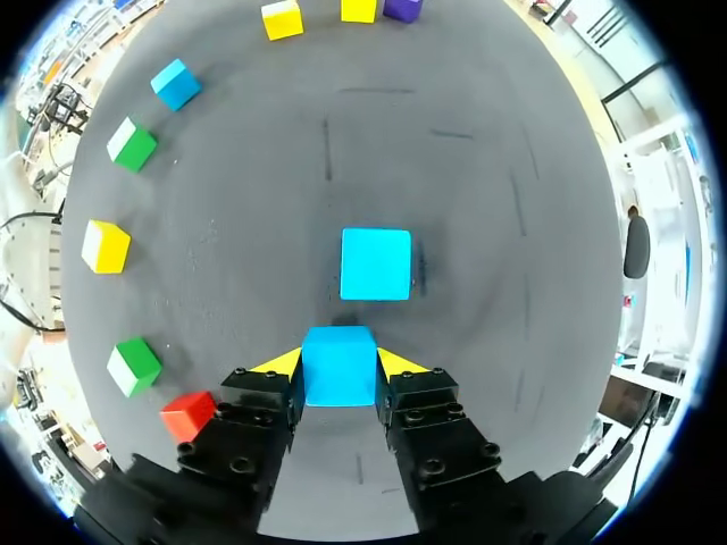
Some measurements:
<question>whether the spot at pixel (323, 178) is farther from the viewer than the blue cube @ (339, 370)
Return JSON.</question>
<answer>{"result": true}</answer>
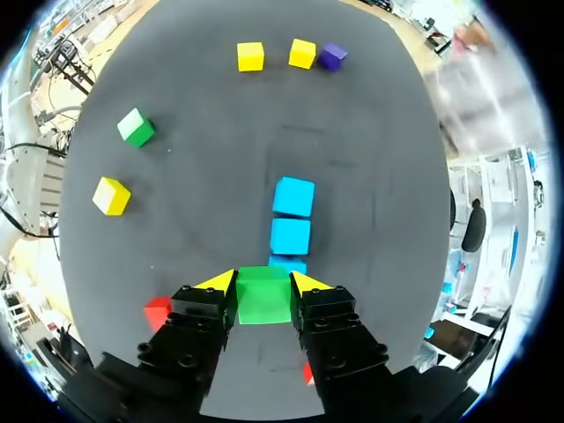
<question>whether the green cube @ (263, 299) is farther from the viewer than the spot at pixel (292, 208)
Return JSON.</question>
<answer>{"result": false}</answer>
